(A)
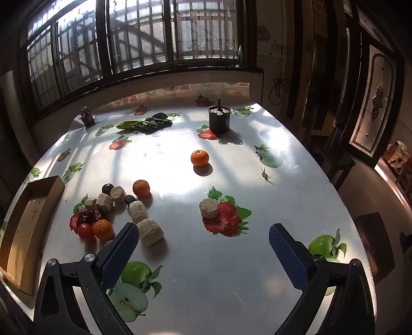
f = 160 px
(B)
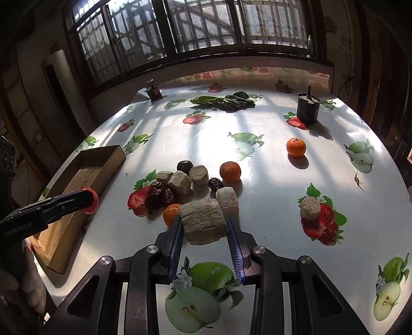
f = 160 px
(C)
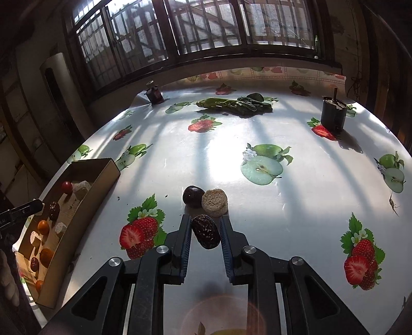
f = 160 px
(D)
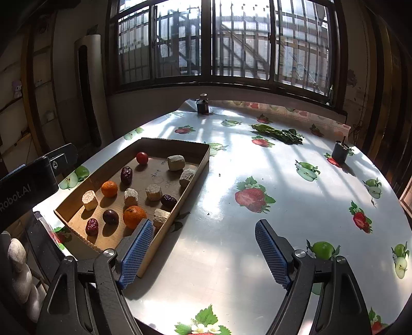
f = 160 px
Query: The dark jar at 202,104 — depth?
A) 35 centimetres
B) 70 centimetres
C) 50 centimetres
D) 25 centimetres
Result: B
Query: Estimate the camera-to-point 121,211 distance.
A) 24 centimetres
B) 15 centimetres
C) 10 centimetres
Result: A
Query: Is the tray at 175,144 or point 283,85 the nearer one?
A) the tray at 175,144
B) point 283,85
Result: A
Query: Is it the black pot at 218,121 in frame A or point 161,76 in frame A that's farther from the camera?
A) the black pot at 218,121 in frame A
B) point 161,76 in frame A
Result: B
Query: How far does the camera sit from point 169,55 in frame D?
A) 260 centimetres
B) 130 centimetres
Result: B
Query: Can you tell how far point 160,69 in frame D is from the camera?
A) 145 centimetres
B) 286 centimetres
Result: A
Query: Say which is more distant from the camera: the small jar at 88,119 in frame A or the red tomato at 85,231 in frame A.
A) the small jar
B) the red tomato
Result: A
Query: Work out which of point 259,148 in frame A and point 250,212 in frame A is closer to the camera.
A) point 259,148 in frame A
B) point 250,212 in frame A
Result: B
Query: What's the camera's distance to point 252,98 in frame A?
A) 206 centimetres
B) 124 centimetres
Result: B
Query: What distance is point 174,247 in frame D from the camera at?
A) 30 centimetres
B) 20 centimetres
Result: B
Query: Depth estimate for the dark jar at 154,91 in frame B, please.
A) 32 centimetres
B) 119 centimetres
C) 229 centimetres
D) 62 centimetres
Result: D
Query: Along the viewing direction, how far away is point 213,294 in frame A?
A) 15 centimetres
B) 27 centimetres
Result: A
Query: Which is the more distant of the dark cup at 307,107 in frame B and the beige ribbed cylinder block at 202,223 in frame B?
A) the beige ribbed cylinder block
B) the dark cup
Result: B
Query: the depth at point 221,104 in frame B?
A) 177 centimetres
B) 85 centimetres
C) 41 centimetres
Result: C
